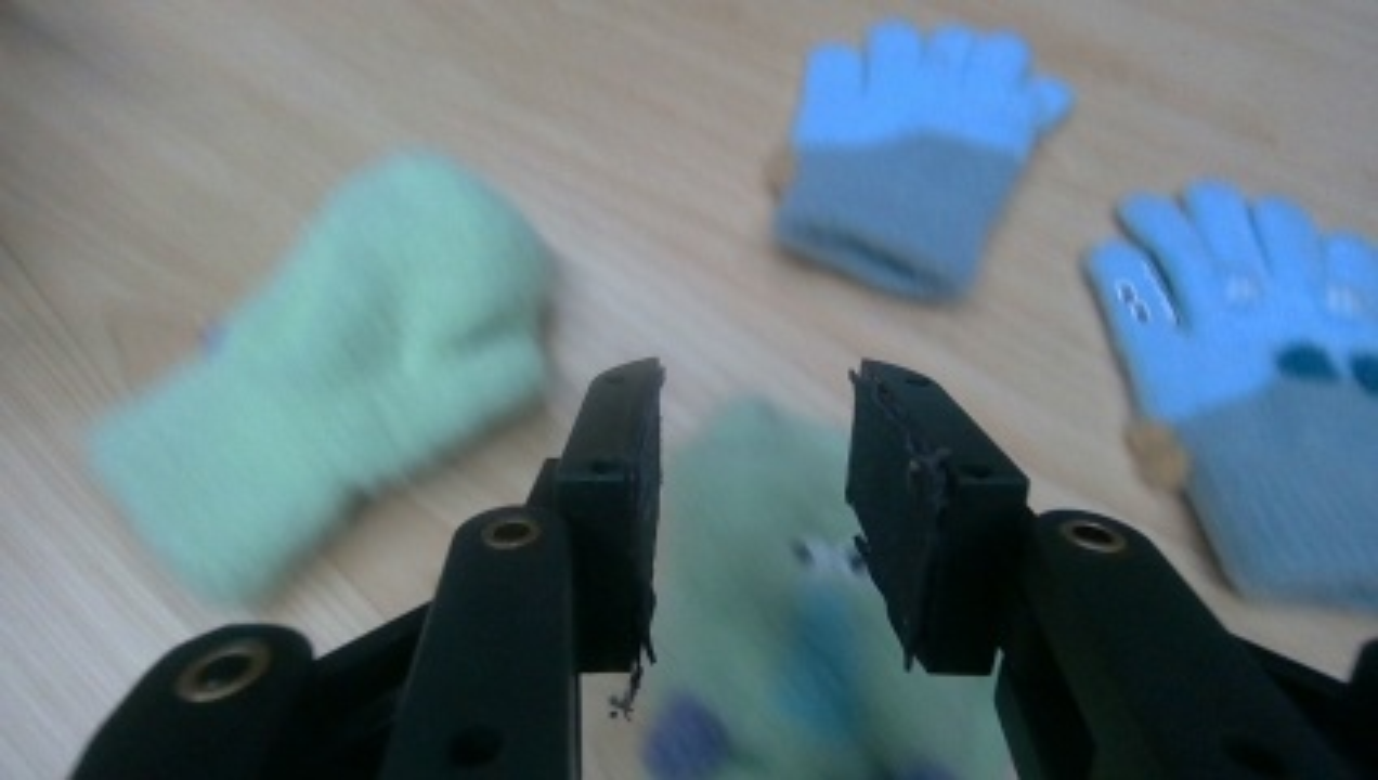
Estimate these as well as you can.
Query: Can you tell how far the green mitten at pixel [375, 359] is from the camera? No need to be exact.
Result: roughly 16 centimeters
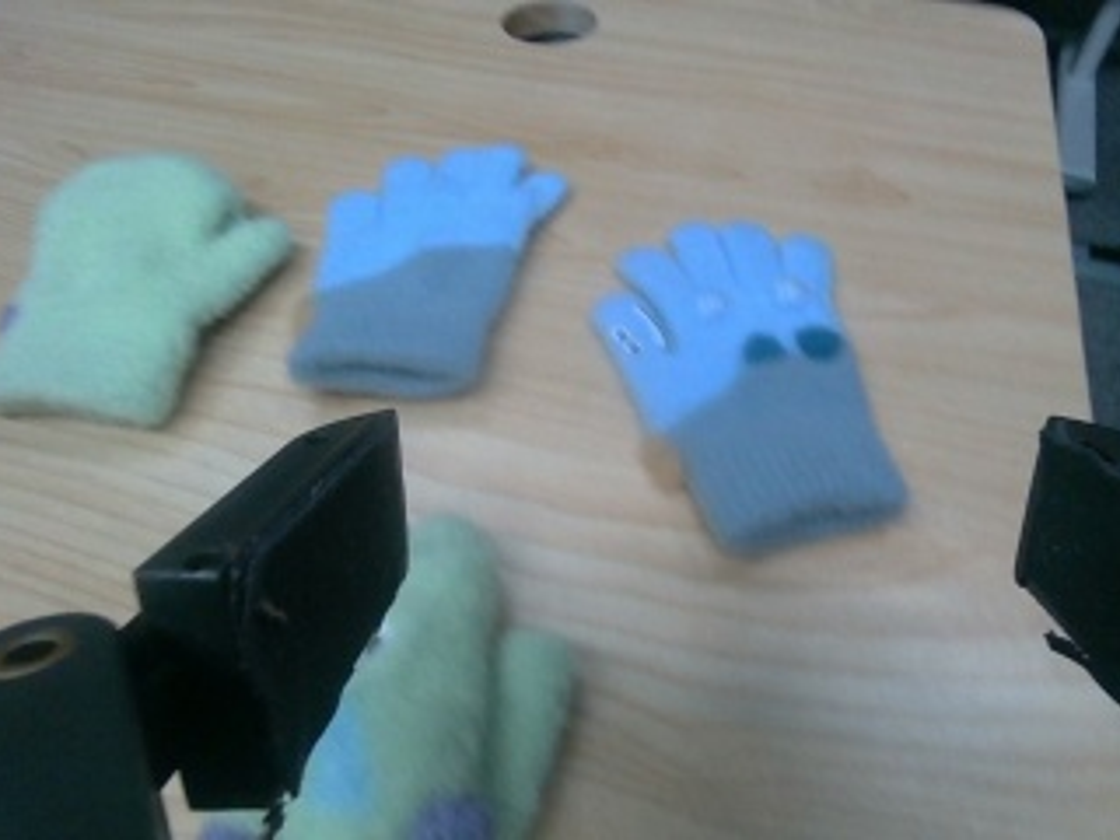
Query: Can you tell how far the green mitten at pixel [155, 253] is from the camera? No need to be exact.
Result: roughly 25 centimeters
